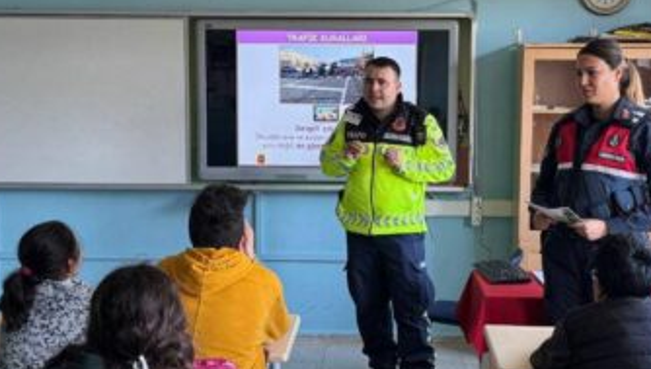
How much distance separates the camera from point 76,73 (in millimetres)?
5655

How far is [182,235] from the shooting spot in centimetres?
581

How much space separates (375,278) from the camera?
443 cm

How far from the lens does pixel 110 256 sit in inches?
230

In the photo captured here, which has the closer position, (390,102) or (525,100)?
(390,102)

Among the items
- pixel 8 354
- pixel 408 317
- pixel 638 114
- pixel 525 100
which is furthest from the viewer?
pixel 525 100

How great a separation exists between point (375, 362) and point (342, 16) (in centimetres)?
196

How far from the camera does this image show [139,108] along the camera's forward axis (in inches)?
223

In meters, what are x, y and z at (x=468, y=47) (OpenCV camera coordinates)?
(0.80, -0.76, 5.54)

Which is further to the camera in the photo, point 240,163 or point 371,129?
point 240,163

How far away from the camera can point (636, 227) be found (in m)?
3.66

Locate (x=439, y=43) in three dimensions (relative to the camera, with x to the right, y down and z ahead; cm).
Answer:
(63, -77, 550)

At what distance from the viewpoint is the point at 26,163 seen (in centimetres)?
574

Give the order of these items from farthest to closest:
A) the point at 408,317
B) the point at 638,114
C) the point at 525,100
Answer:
the point at 525,100 > the point at 408,317 > the point at 638,114

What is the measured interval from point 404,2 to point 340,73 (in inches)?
20.9

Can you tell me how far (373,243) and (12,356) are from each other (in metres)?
1.95

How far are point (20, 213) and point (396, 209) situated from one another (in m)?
2.58

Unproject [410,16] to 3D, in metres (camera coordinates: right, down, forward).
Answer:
(0.46, -0.92, 5.45)

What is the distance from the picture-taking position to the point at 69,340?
2782 mm

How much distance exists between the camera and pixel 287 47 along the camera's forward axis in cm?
556

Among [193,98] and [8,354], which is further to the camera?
[193,98]

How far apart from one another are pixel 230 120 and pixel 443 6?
1346 mm

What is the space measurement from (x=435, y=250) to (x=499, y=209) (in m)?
0.44
